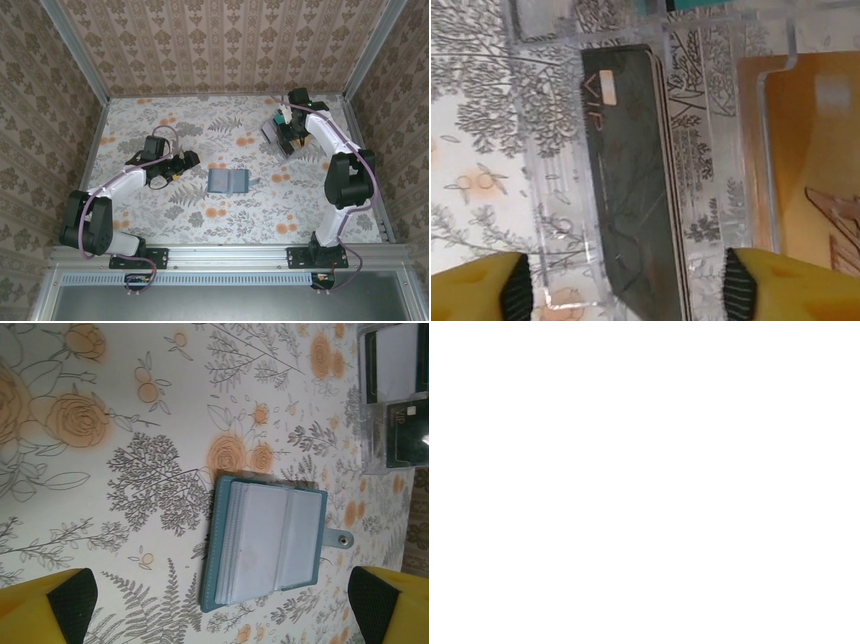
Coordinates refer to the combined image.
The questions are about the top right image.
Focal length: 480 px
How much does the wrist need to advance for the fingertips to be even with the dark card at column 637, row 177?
About 4.8 centimetres
